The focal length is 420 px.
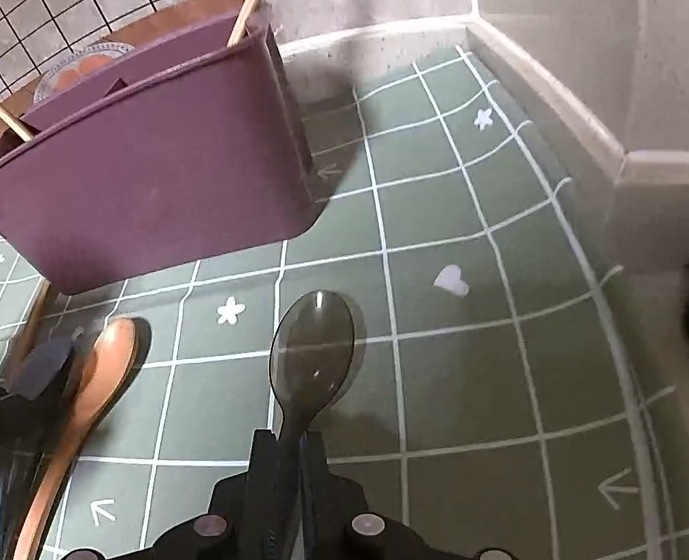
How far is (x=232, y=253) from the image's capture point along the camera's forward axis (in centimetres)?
21.6

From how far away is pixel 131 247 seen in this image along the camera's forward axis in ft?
0.675

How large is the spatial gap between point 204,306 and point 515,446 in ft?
0.490

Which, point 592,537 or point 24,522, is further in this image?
point 24,522

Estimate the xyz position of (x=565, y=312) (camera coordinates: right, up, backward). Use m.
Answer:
(0.086, -0.010, -0.147)

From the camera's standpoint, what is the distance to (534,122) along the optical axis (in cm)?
19.0

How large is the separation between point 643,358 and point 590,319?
0.088ft

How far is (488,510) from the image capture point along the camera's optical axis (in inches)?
4.50

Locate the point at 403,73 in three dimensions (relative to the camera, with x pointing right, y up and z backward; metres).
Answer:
(0.046, 0.151, -0.277)

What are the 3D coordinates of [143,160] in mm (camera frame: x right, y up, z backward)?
(-87, 56, -166)

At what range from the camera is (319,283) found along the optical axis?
189mm

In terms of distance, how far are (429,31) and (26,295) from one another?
355 millimetres

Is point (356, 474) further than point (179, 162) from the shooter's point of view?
No

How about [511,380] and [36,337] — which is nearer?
[511,380]

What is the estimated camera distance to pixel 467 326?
0.523 feet

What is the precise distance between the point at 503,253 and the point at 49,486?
230mm

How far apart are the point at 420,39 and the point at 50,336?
0.322 m

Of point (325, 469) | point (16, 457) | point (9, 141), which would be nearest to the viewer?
point (325, 469)

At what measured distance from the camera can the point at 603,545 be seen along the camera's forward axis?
95mm

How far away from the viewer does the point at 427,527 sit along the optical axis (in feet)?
0.377

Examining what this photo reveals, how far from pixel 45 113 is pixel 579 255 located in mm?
302

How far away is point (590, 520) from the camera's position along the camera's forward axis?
10.2 centimetres

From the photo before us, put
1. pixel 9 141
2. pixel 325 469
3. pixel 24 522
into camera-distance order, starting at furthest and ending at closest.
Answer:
pixel 9 141
pixel 24 522
pixel 325 469
